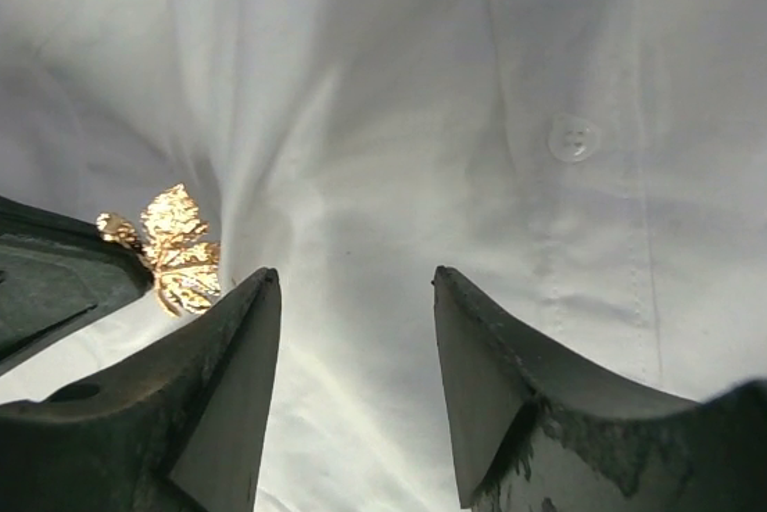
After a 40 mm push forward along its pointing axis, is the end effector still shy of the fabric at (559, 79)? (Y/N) N
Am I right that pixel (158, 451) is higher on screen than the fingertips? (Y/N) N.
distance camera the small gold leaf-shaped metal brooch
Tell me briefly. Estimated at 166 mm.
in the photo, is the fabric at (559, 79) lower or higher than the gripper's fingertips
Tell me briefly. In the photo, the fabric at (559, 79) appears higher than the gripper's fingertips.
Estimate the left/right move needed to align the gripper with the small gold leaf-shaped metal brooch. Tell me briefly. Estimate: 49 mm left.
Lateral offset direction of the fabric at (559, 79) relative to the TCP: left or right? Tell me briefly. Right, judging by the image.
